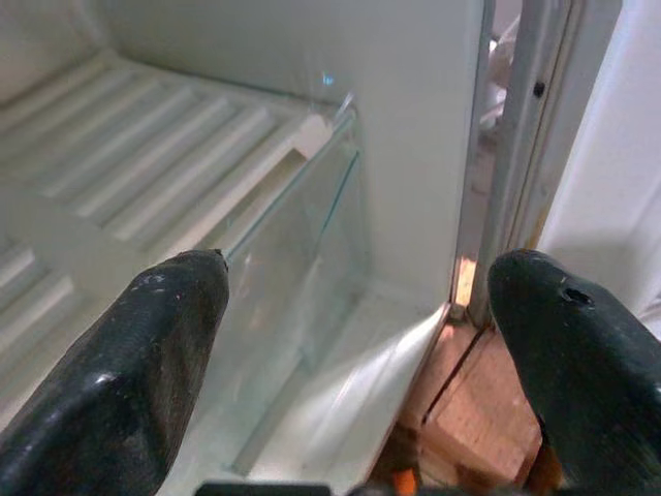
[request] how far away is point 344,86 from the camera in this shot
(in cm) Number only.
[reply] 27.5
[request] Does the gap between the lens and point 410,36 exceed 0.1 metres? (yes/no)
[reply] Yes
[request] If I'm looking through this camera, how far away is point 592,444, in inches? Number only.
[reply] 2.7
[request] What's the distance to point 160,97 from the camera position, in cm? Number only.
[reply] 28.6
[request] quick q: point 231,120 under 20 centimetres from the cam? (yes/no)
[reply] No
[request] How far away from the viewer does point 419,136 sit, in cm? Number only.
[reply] 28.2
